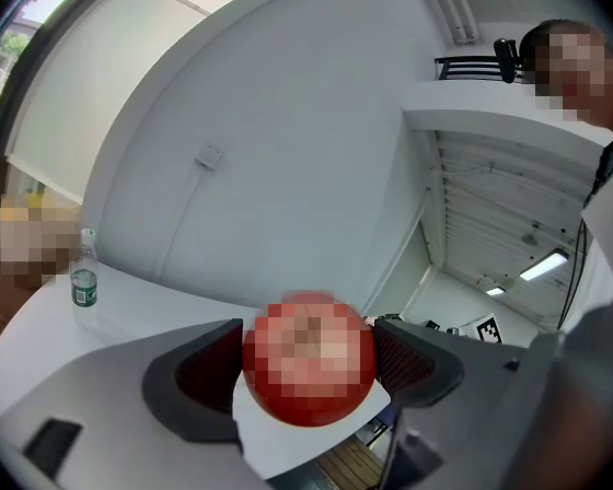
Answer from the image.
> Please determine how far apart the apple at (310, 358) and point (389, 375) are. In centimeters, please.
approx 4.0 centimeters
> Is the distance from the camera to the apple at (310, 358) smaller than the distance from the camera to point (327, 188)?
Yep.
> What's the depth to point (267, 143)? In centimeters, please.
It's 58.5 centimeters away.
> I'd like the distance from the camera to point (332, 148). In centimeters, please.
The camera is 76.5 centimeters from point (332, 148).
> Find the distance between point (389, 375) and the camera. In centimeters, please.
Estimated at 6.1 centimeters.
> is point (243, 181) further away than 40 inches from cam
Nope.
